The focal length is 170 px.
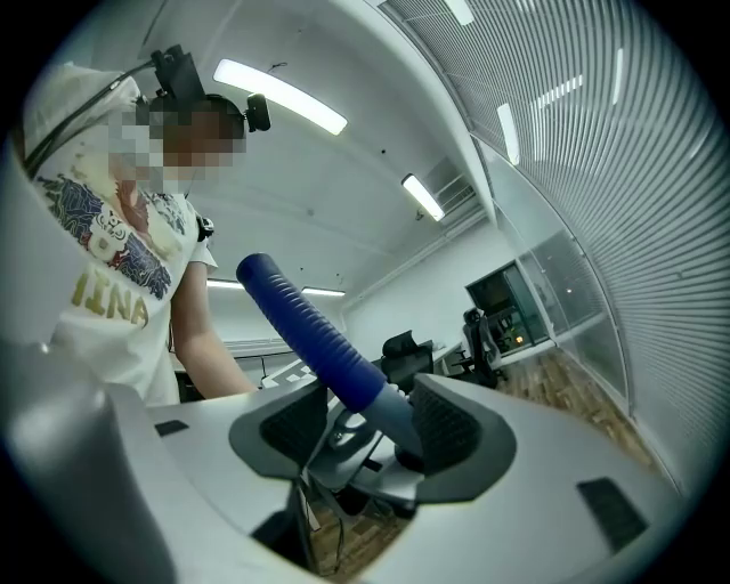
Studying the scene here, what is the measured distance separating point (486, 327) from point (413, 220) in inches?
107.83

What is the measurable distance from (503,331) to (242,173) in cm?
542.3

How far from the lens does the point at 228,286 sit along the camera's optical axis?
8.956 ft

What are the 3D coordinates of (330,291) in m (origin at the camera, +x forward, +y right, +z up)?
(4.181, -0.954, 0.039)

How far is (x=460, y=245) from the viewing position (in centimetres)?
356.4

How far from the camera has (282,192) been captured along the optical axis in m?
2.275

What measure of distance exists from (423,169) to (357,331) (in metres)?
4.565

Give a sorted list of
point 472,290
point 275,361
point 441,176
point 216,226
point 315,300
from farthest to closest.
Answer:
1. point 315,300
2. point 275,361
3. point 472,290
4. point 441,176
5. point 216,226

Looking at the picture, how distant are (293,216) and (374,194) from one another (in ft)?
4.899

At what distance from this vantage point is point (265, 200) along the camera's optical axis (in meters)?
2.268

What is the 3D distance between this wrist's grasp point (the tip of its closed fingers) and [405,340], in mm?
1335

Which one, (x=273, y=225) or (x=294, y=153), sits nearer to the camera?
(x=294, y=153)

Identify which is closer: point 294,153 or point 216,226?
point 294,153

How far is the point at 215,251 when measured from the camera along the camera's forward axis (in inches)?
102.75

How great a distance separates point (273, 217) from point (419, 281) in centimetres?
342.5

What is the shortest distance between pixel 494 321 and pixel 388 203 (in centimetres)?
334.2

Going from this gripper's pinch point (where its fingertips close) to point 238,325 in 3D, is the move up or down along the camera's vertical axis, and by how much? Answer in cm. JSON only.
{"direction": "down", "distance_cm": 73.9}

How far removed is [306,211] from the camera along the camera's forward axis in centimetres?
274.6

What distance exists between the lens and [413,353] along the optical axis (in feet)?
4.245

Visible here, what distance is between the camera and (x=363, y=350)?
16.760 feet

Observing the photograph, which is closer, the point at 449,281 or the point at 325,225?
the point at 325,225

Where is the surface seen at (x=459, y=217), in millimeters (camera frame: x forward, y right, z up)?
(3285, 1933, 1628)

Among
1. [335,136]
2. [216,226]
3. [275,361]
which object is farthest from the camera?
[275,361]

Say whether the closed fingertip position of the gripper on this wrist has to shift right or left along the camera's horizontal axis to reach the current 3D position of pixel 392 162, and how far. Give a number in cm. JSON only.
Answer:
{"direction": "right", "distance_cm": 40.8}

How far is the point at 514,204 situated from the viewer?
4.376 ft

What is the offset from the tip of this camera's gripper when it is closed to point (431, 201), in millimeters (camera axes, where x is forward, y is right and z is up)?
(2267, 966, 1458)

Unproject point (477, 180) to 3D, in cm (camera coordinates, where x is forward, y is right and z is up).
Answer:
(199.6, 156.9, 162.9)
